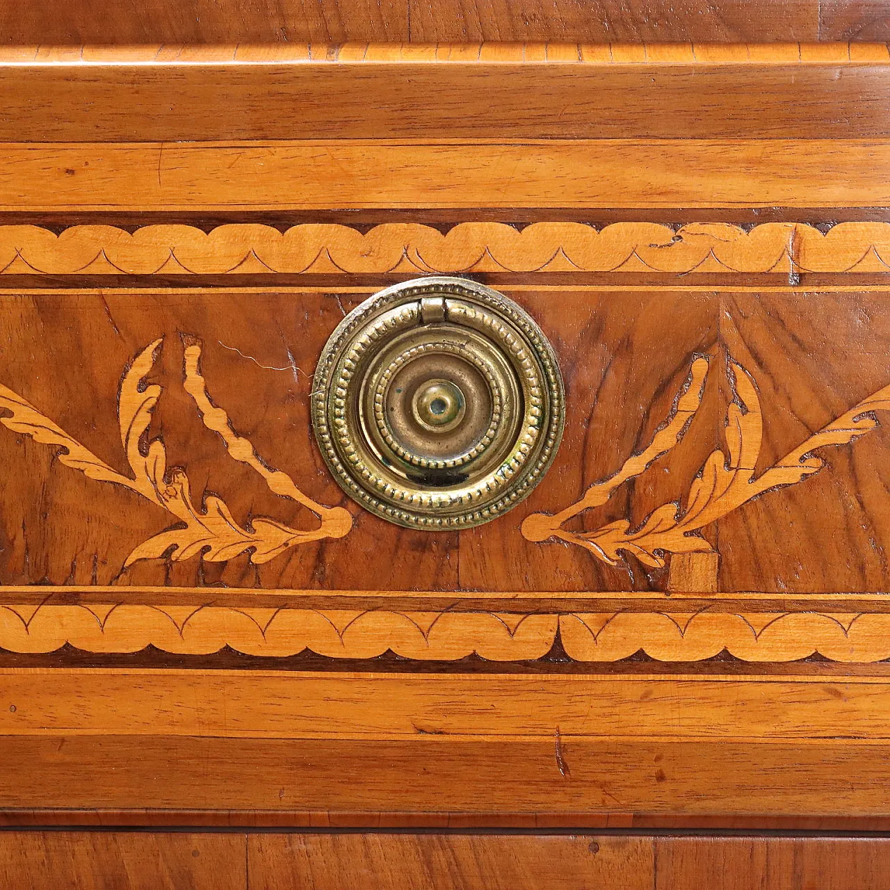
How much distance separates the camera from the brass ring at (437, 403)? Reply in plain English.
0.282m from the camera.
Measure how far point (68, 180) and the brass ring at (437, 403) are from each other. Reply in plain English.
About 0.098m apart.
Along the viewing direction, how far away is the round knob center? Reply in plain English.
Looks like 0.282m.
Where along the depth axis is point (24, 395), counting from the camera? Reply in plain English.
About 0.283m.
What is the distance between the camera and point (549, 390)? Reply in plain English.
Close to 0.280m.
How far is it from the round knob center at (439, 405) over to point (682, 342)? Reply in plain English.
It comes to 0.057m.
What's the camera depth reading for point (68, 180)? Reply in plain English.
Roughly 0.278m from the viewpoint.
